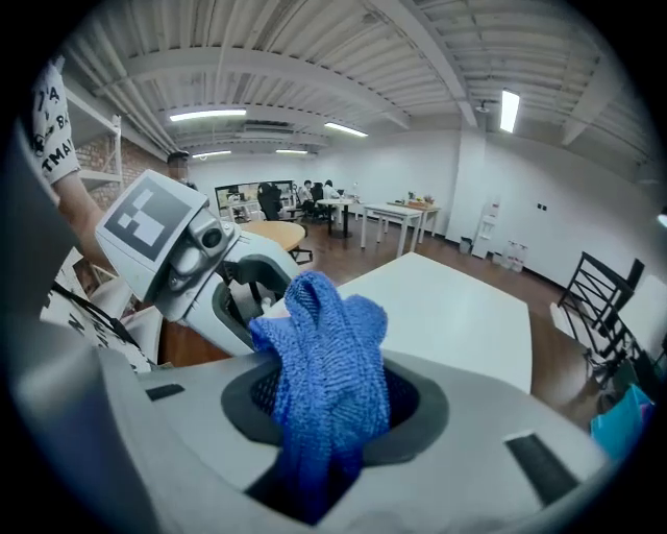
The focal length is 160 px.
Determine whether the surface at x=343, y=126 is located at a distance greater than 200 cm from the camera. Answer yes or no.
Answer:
yes
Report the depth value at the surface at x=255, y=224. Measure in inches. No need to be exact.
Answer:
52 in
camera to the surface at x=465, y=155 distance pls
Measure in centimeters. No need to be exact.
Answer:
236 cm
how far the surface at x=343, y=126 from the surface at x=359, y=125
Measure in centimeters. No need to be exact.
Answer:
121 cm
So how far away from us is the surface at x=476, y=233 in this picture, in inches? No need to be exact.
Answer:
107 in
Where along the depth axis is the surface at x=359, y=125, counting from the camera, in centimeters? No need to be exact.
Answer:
381 cm
